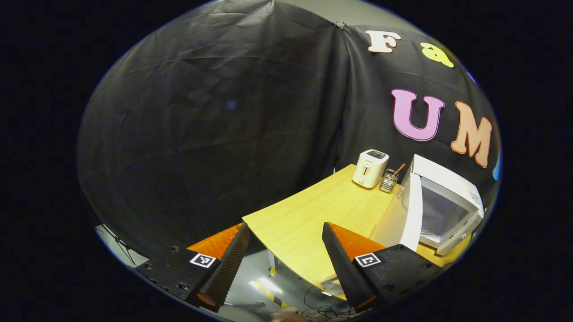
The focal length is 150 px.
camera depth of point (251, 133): 0.529 m
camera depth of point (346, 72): 0.702 m
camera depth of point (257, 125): 0.532 m
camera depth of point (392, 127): 0.671 m
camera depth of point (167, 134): 0.335 m
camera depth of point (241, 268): 0.788 m
